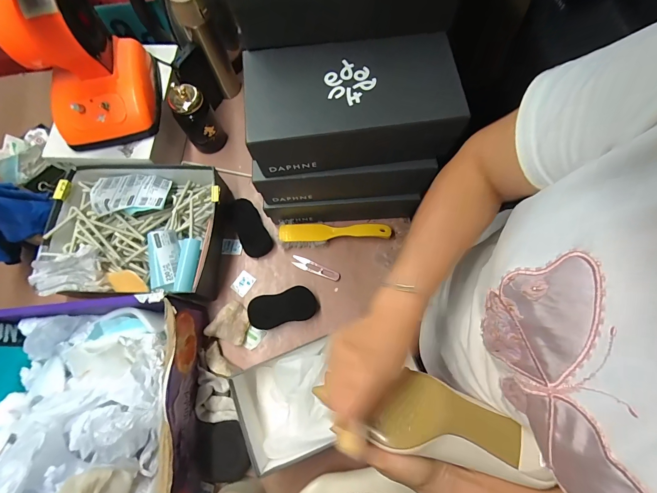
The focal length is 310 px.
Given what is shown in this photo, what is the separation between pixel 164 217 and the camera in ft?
2.10

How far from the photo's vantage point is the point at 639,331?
17.9 cm

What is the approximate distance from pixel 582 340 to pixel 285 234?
50.8 centimetres

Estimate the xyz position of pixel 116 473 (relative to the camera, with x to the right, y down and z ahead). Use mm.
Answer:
(-283, 303, 418)

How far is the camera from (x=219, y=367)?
22.29 inches

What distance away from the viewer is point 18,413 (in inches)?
18.81

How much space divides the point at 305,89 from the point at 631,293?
40.8 cm

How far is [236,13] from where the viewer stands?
1.354ft

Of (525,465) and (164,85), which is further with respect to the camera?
(164,85)

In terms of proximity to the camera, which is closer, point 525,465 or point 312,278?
point 525,465

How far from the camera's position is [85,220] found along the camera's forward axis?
62.3cm

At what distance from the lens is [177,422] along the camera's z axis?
1.564ft

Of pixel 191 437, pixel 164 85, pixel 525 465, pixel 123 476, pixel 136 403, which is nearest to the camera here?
pixel 525 465

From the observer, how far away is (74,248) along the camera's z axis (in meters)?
0.62

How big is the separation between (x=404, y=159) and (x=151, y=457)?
1.928 feet

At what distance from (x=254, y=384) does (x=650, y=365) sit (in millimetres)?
546

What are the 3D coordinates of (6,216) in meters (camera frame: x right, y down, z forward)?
(-0.574, -0.053, 0.556)

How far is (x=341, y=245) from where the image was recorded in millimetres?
658

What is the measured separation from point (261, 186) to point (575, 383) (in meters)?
0.46

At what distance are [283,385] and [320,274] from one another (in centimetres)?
22.1

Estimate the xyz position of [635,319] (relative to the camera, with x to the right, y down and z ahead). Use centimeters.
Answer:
(17.7, 4.2, 18.0)

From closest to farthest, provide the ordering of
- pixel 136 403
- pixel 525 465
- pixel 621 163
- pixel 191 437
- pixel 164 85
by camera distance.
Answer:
pixel 621 163
pixel 525 465
pixel 136 403
pixel 191 437
pixel 164 85

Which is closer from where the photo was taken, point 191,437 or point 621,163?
point 621,163
